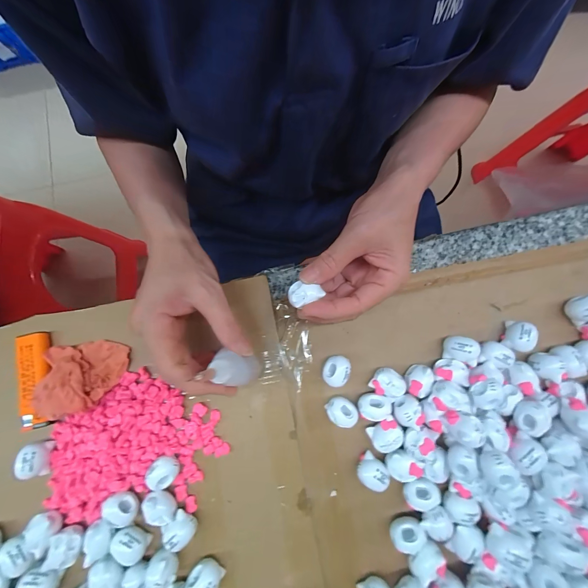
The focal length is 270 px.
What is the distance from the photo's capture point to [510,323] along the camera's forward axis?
0.237 m

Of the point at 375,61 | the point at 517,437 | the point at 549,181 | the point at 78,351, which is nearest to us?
the point at 375,61

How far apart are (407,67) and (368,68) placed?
2.6 centimetres

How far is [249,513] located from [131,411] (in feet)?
0.419

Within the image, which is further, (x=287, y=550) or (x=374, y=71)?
(x=287, y=550)

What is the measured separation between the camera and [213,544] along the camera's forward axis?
219 mm

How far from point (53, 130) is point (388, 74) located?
145.4cm

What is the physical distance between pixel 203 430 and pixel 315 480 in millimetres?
102

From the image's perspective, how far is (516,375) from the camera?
0.731 feet

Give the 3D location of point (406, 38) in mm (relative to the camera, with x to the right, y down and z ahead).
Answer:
(71, -163, 173)

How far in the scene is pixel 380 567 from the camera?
21.4 centimetres

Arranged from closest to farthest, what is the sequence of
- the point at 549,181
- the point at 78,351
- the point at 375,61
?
the point at 375,61
the point at 78,351
the point at 549,181

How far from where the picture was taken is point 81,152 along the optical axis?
1137 mm

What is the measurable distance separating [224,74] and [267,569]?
366mm

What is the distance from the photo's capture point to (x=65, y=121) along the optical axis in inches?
44.36

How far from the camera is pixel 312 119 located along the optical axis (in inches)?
8.40

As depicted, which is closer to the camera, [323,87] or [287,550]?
[323,87]

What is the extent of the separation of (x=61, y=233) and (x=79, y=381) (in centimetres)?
65.1

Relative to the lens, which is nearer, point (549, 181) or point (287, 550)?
point (287, 550)

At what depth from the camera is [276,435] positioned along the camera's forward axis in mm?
230

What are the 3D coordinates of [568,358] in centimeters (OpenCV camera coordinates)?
(22.5, 5.3, 22.2)

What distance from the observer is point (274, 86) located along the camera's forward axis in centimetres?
18.5

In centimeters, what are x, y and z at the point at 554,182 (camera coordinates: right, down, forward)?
(98.4, -42.0, 102.7)
